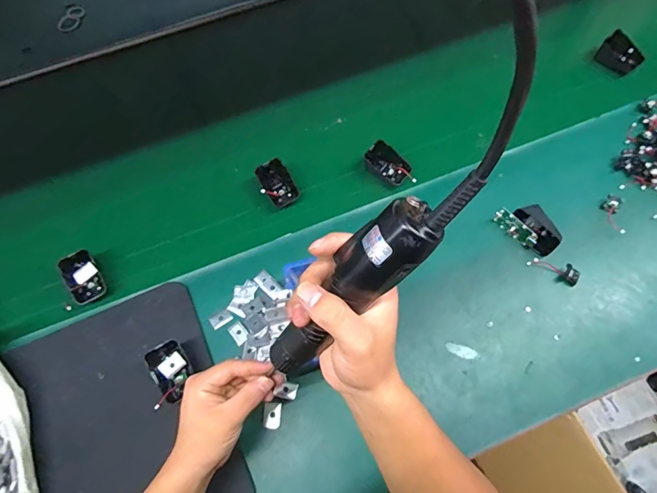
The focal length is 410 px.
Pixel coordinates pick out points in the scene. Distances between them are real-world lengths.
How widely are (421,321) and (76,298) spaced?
46.6cm

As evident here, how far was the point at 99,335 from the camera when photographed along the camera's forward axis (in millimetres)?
537

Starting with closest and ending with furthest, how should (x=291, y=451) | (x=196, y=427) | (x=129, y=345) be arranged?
(x=196, y=427), (x=291, y=451), (x=129, y=345)

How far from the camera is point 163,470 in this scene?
38.9 cm

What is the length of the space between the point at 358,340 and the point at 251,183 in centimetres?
40.6

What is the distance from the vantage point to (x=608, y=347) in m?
0.50

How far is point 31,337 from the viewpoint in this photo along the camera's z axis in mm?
536

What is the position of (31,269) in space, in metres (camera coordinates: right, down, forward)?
(-0.442, 0.034, 0.602)

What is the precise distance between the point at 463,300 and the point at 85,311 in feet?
1.68

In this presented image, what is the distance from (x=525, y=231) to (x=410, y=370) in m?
0.25

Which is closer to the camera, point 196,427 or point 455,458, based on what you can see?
point 455,458

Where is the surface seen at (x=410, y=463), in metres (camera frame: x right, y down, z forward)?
(0.068, 0.178, 0.334)

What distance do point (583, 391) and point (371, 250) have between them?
39.9 cm

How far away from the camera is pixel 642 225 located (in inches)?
22.47

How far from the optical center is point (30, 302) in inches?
22.77

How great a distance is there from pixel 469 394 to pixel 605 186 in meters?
0.37

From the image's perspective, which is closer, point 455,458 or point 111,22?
point 455,458

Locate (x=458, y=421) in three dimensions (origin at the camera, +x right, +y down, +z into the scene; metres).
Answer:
(0.154, 0.207, 0.481)

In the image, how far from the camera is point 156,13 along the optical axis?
98.9 centimetres

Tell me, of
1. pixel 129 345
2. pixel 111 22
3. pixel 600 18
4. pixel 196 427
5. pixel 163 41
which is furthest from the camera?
pixel 111 22

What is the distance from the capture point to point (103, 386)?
1.681 feet

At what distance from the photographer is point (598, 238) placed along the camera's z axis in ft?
1.86

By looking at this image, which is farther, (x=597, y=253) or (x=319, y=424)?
(x=597, y=253)
